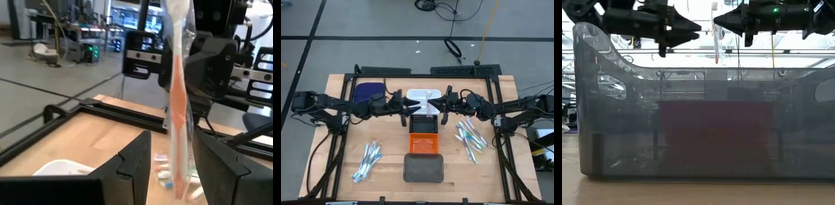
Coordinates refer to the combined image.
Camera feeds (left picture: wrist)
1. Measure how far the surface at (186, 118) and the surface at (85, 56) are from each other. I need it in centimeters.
Around 508.4 centimeters.
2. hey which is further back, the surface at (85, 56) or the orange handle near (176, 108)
Farther: the surface at (85, 56)
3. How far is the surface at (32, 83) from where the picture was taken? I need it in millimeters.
It's about 3106 millimeters away.
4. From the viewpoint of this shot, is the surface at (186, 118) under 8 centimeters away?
No
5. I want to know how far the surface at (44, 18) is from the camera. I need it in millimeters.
It's roughly 4322 millimeters from the lens.
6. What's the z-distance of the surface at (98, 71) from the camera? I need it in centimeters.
The surface at (98, 71) sits about 428.6 centimeters away.
